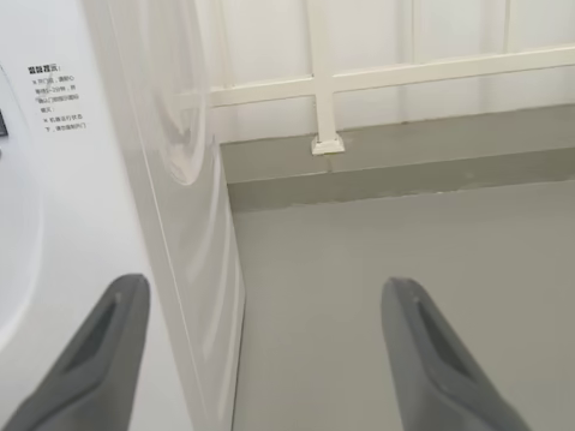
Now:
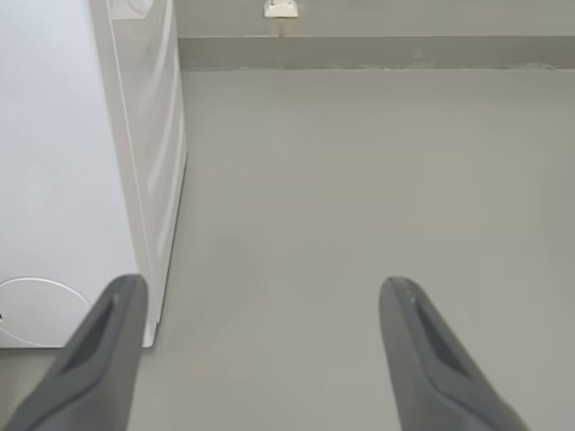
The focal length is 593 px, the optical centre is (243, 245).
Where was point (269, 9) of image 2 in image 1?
[316, 146]
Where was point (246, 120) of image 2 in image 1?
[302, 258]
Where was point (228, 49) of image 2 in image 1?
[279, 189]
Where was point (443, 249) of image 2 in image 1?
[525, 385]
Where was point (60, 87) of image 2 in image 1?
[110, 274]
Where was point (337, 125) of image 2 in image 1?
[395, 255]
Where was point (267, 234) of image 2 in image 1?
[332, 381]
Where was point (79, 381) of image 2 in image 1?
on the gripper
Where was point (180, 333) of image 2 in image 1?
out of view
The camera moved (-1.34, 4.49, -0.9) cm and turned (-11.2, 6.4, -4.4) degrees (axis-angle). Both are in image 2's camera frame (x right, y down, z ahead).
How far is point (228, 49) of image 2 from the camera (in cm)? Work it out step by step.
Same point in image 1: (279, 189)
Lens distortion: small
Corrected for the turn = (279, 189) rotated by (11.2, -6.4, 4.4) degrees = (222, 69)
Disparity in y = 69 - 49 = 20 px
Pixels from centre = 69 - 245 = -176 px
Depth = (focal length × move down - pixels from centre × move ahead) / disparity = (593 × 4.49 - (-176) × (-0.9)) / 20 = (2662.57 - 158.4) / 20 = 2504.17 / 20 = 125.2 cm
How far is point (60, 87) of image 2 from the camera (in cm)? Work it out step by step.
Same point in image 1: (110, 274)
Lens distortion: small
Corrected for the turn = (110, 274) rotated by (11.2, -6.4, 4.4) degrees = (39, 143)
Disparity in y = 143 - 87 = 56 px
Pixels from centre = 143 - 245 = -102 px
Depth = (focal length × move down - pixels from centre × move ahead) / disparity = (593 × 4.49 - (-102) × (-0.9)) / 56 = (2662.57 - 91.8) / 56 = 2570.77 / 56 = 45.9 cm
